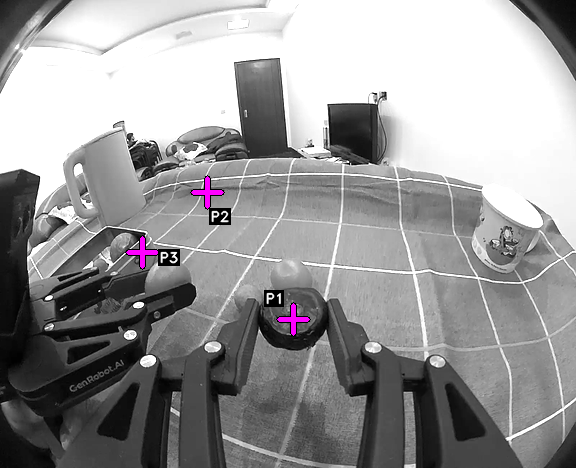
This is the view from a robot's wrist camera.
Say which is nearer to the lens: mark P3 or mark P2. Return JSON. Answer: {"value": "mark P3"}
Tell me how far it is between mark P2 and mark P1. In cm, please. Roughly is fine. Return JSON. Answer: {"value_cm": 37}
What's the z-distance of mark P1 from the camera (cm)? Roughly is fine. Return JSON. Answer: {"value_cm": 10}
